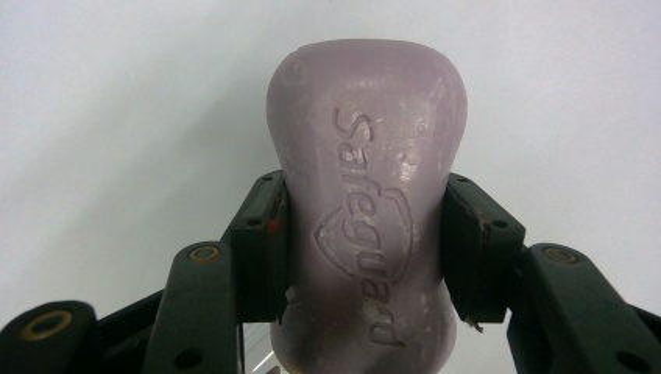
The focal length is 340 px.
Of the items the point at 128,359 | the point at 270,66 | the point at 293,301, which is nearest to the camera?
the point at 128,359

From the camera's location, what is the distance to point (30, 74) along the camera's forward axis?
6.70 inches

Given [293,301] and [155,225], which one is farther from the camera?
[155,225]

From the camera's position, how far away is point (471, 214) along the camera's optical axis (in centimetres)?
7.5

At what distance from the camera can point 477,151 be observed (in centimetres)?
17.2

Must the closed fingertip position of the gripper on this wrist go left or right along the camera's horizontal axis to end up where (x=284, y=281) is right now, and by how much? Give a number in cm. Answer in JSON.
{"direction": "left", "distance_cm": 2.1}

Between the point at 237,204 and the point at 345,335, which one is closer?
the point at 345,335

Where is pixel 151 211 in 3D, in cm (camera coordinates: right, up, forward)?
(-9.3, -1.2, 17.5)

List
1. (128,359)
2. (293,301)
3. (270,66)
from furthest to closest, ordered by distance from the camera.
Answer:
(270,66) > (293,301) > (128,359)

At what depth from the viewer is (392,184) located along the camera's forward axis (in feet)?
0.251

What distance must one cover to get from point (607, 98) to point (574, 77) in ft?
0.067

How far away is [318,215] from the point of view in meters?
0.080

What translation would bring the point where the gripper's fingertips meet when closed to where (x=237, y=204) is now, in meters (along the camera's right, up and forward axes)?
(-0.057, -0.007, 0.062)

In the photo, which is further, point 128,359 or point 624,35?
point 624,35

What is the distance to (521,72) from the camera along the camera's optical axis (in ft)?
0.557

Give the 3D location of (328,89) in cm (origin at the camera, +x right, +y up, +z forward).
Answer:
(-0.1, 2.2, 7.6)

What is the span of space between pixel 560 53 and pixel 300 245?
0.171 metres

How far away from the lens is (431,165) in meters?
0.079

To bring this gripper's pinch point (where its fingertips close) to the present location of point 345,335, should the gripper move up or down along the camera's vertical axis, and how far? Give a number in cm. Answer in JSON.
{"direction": "down", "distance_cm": 3.3}

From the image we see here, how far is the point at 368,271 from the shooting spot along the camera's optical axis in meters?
0.078

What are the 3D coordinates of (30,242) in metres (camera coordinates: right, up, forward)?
(-0.158, -0.029, 0.177)

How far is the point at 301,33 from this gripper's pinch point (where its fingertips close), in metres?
0.099

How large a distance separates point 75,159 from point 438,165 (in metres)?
0.183

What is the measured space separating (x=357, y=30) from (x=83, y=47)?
138 mm

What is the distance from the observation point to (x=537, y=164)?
0.567 ft

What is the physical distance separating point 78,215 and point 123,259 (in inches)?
1.28

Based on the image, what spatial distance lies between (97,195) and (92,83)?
0.188 ft
